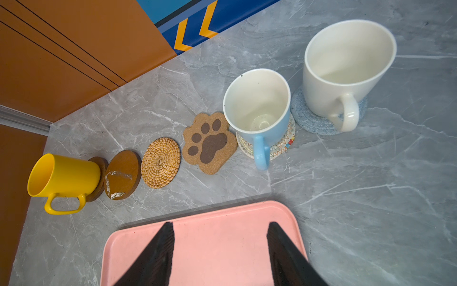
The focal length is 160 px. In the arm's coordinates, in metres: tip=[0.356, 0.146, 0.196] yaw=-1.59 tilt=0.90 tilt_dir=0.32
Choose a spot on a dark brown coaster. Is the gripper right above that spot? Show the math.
Dark brown coaster: pixel (122, 176)
Going straight down, the gripper lands at: (265, 213)
Error right in the image ~ -0.319 m
Error up in the image ~ 0.070 m
Image right, in the arm's axes = (cos(yaw), sin(yaw)) = (cos(-1.59), sin(-1.59)) = (-0.019, -1.000)
Image up, in the arm's axes = (-sin(yaw), cos(yaw)) = (1.000, -0.019)
Move = error right * image right + error up * image up = -0.319 * (-0.019, -1.000) + 0.070 * (1.000, -0.019) = (0.076, 0.318) m
Goal = tip + move = (0.356, 0.146) + (0.076, 0.318) = (0.432, 0.464) m
Distance to move = sqrt(0.076**2 + 0.318**2) = 0.327 m
Lined up (within 0.02 m)? 0.327 >= 0.02, so no
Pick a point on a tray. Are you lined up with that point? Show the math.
Tray: pixel (221, 254)
Going straight down, the gripper lands at: (265, 213)
Error right in the image ~ -0.076 m
Error up in the image ~ -0.058 m
Image right, in the arm's axes = (cos(yaw), sin(yaw)) = (cos(-1.59), sin(-1.59)) = (-0.019, -1.000)
Image up, in the arm's axes = (-sin(yaw), cos(yaw)) = (1.000, -0.019)
Move = error right * image right + error up * image up = -0.076 * (-0.019, -1.000) + (-0.058) * (1.000, -0.019) = (-0.057, 0.077) m
Goal = tip + move = (0.356, 0.146) + (-0.057, 0.077) = (0.299, 0.223) m
Distance to move = sqrt((-0.057)**2 + 0.077**2) = 0.096 m
Lined up (within 0.02 m)? 0.096 >= 0.02, so no
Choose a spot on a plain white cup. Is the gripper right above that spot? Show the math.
Plain white cup: pixel (351, 52)
Going straight down, the gripper lands at: (265, 213)
Error right in the image ~ 0.136 m
Error up in the image ~ 0.181 m
Image right, in the arm's axes = (cos(yaw), sin(yaw)) = (cos(-1.59), sin(-1.59)) = (-0.019, -1.000)
Image up, in the arm's axes = (-sin(yaw), cos(yaw)) = (1.000, -0.019)
Move = error right * image right + error up * image up = 0.136 * (-0.019, -1.000) + 0.181 * (1.000, -0.019) = (0.178, -0.139) m
Goal = tip + move = (0.356, 0.146) + (0.178, -0.139) = (0.534, 0.007) m
Distance to move = sqrt(0.178**2 + (-0.139)**2) = 0.226 m
Lined up (within 0.02 m)? 0.226 >= 0.02, so no
